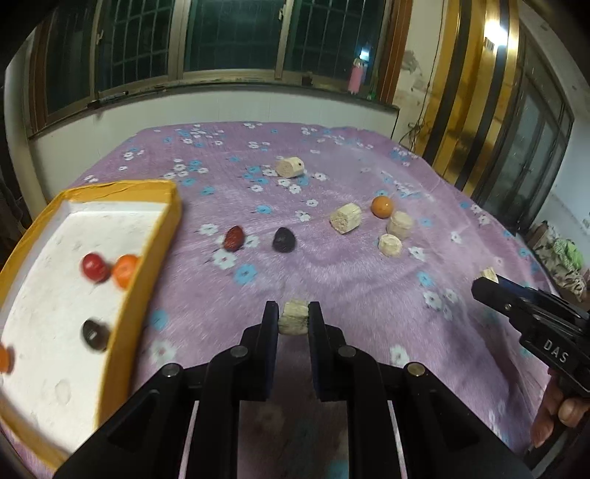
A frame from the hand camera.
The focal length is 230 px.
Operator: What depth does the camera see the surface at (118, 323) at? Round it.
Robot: 11cm.
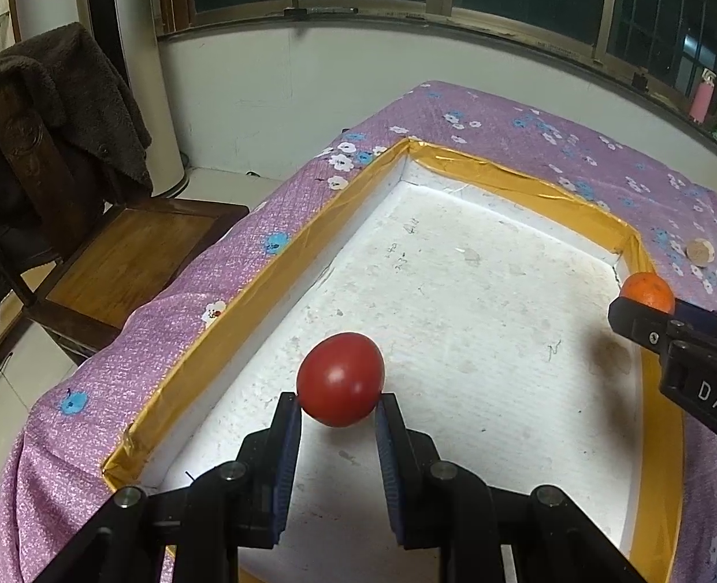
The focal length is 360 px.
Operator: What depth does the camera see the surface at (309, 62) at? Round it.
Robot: 121cm.
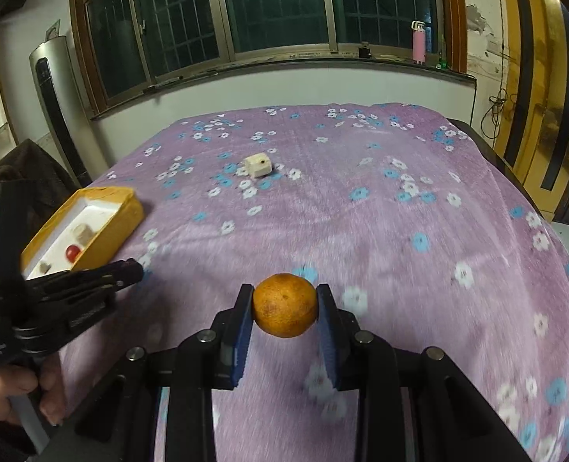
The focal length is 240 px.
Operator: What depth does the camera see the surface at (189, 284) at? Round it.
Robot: 21cm.
